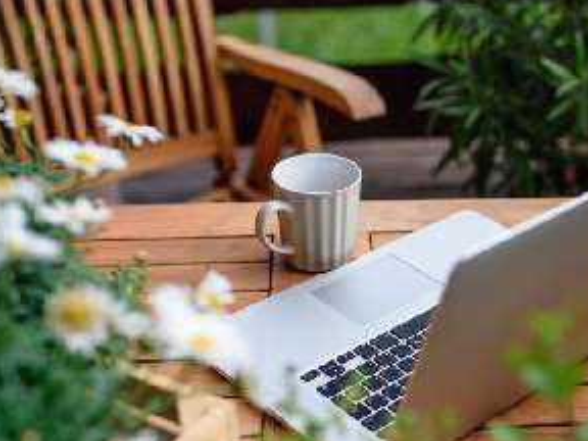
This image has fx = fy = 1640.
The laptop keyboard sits 1.33 meters from the camera.
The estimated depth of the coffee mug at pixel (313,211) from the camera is 1.43 meters.
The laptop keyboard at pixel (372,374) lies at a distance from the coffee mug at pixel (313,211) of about 0.18 meters.
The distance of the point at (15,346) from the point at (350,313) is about 0.43 meters.
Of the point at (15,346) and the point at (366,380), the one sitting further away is the point at (366,380).
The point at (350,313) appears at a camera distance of 1.41 meters.
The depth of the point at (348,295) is 1.44 meters.
